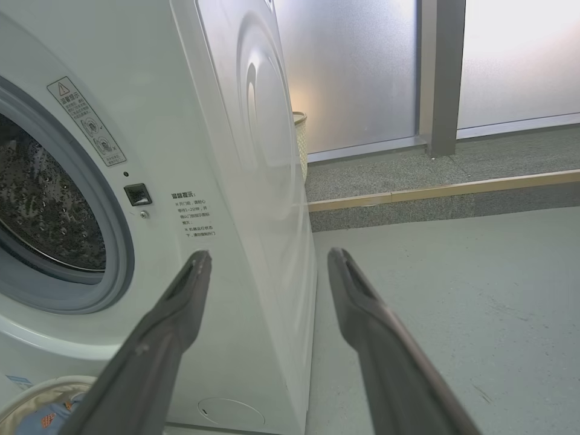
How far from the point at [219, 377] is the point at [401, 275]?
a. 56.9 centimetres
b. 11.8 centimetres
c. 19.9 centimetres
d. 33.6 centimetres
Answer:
a
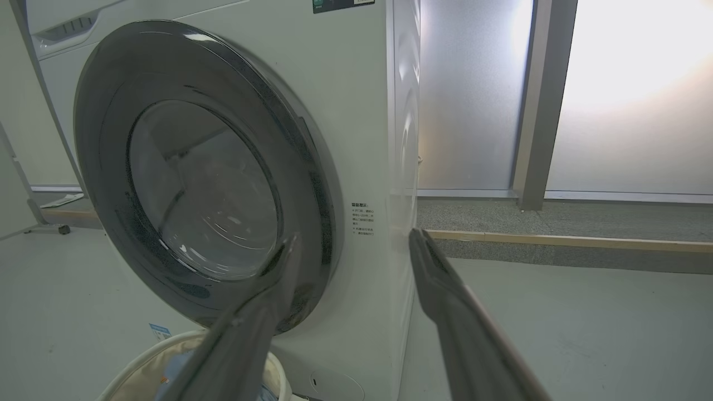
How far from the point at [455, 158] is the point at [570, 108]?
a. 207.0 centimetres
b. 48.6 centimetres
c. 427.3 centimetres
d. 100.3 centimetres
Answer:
b
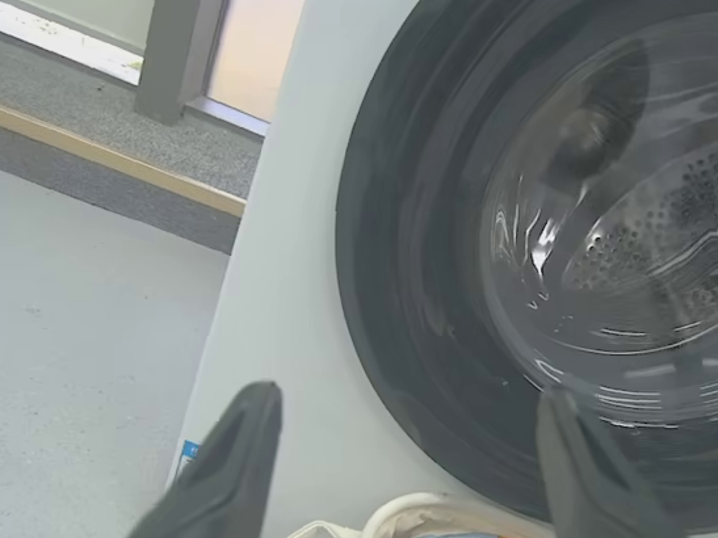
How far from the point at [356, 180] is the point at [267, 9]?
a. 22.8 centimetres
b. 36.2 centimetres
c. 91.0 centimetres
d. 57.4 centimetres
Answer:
c
